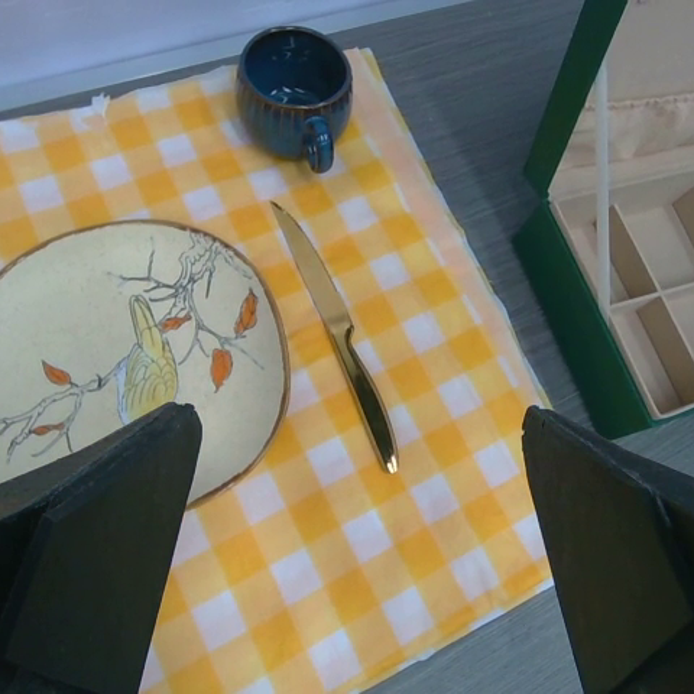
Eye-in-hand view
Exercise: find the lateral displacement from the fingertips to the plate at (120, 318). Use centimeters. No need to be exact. Best guess: 16 centimeters left.
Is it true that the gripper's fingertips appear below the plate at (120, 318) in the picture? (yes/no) Yes.
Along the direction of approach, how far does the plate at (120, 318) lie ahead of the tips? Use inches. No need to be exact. 7 inches ahead.
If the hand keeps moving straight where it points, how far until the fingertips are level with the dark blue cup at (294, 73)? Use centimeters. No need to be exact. It's 36 centimeters.
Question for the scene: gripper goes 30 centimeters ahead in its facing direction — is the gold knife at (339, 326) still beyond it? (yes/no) no
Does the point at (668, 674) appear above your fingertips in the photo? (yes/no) No.
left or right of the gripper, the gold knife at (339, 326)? I'd say left.
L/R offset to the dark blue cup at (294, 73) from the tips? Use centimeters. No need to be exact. Looks like 5 centimeters left.
